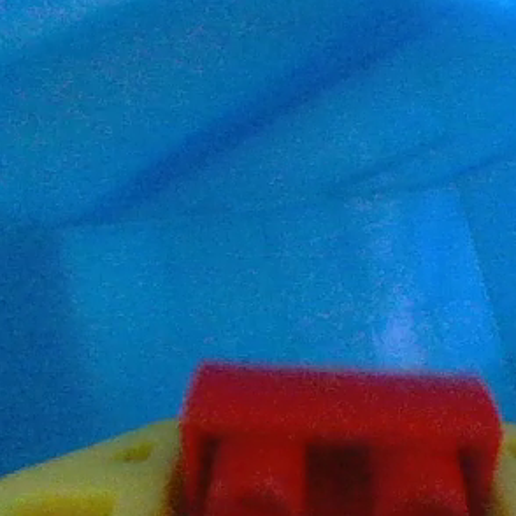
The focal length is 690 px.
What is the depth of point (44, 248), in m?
0.156
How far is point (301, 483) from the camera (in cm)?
6.8
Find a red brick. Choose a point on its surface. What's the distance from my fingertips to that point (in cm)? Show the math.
Where the fingertips would meet: pixel (328, 451), depth: about 9.3 cm
Red brick: pixel (336, 462), depth: about 7.2 cm
Ahead = object depth - fingertip depth = 7.2 - 9.3 = -2.1 cm
Right of the fingertips: about 0.0 cm
Down from the fingertips: about -0.7 cm
Straight-line distance = sqrt(ahead^2 + right^2 + down^2) = sqrt((-2.1)^2 + 0.0^2 + (-0.7)^2) = 2.2 cm
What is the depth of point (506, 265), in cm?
25.7
